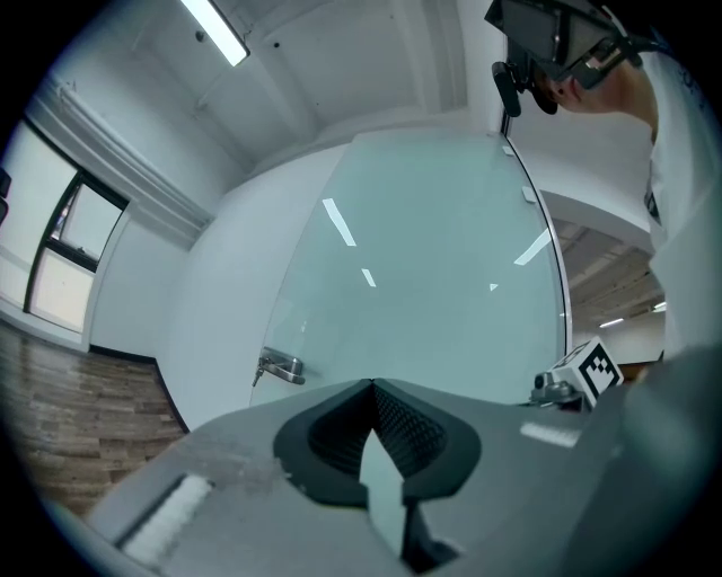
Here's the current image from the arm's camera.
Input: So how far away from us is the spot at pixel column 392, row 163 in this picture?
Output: about 0.672 m
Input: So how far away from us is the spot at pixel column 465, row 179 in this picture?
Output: about 0.537 m
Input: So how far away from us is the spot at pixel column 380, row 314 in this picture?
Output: about 0.457 m
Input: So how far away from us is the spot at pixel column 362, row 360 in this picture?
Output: about 0.429 m
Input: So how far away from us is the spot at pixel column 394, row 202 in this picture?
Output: about 0.582 m
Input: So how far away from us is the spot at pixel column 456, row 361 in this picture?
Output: about 0.365 m
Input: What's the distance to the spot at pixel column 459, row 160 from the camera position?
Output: about 0.580 m
